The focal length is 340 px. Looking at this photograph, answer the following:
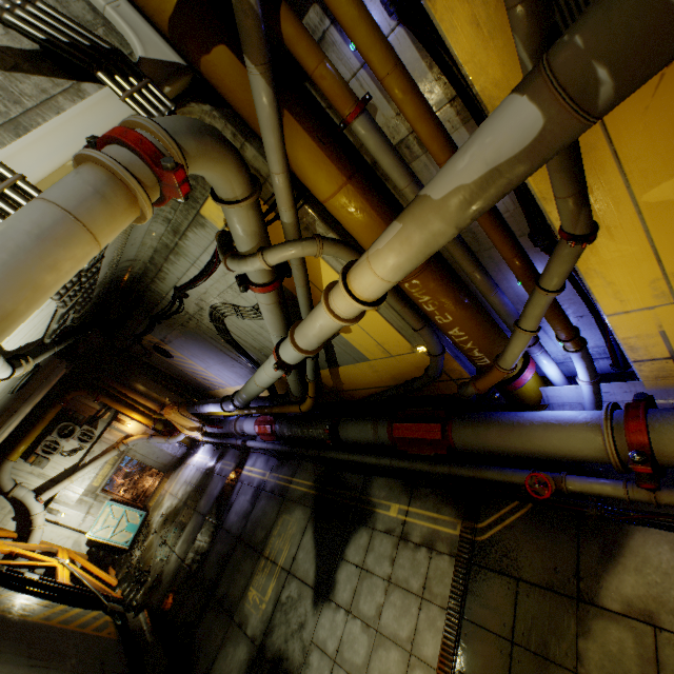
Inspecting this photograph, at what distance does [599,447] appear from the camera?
464cm

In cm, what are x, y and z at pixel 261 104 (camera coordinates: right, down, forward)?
(-75, -232, 337)

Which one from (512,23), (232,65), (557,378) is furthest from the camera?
(557,378)

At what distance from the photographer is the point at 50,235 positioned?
7.51ft

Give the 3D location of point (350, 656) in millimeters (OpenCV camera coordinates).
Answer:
(233, 5668, 5977)

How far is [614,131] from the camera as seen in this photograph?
2836mm

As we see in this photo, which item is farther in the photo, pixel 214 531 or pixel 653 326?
pixel 214 531

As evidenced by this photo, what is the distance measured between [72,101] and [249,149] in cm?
182

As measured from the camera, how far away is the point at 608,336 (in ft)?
16.4

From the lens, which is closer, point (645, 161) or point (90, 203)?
point (90, 203)

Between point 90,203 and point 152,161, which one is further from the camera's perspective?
point 152,161

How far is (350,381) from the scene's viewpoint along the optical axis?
29.3 feet

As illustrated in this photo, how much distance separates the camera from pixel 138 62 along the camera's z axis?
339 cm

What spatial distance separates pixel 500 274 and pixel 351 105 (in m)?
3.08

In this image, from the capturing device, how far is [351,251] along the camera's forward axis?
15.7 feet

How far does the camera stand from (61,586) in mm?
11664

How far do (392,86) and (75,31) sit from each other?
2913 millimetres

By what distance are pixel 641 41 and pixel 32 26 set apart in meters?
4.36

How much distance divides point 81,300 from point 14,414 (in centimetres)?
848

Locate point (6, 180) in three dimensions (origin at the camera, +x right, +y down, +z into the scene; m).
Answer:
(-2.48, -1.18, 2.53)

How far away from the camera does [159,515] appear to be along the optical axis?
16141mm

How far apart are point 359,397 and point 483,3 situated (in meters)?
8.22

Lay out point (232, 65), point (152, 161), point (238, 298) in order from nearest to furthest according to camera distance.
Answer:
point (152, 161)
point (232, 65)
point (238, 298)
